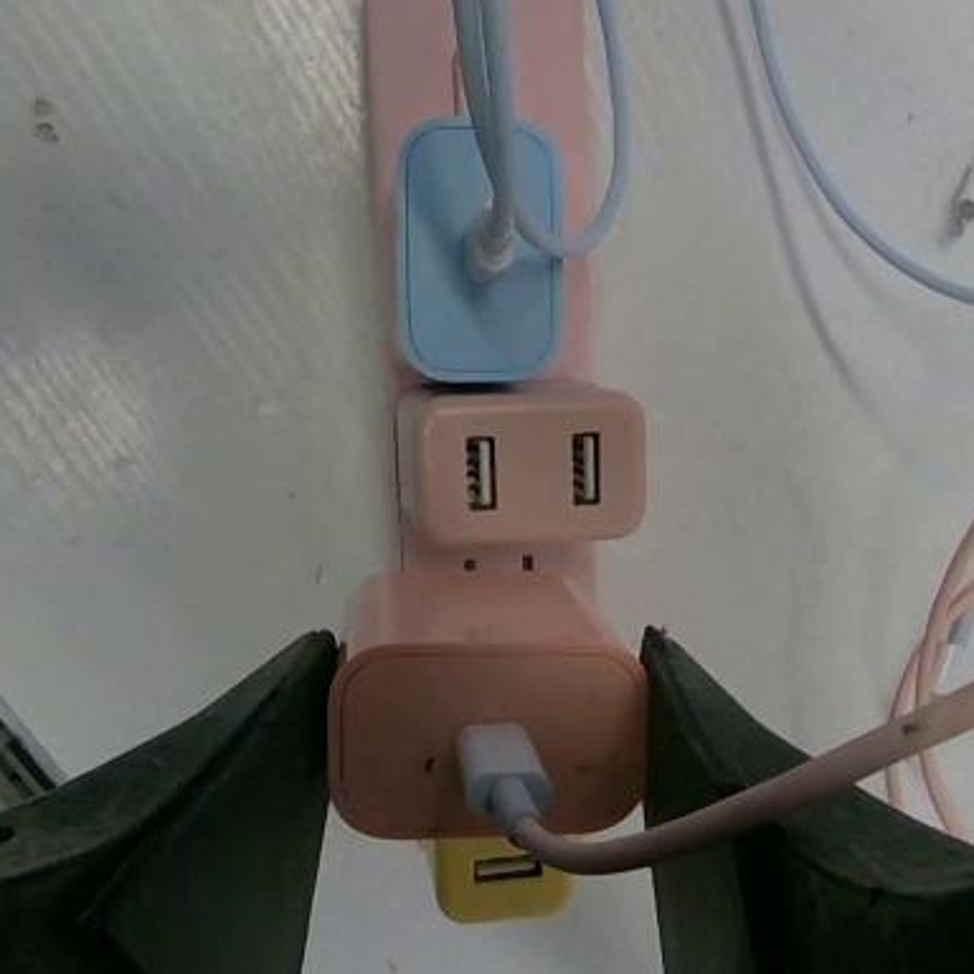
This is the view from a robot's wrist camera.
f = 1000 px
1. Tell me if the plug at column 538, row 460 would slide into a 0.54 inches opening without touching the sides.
no
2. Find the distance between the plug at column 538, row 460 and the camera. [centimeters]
16.8
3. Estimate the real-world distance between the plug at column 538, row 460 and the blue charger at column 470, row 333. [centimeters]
2.4
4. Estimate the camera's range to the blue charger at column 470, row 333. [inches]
6.5
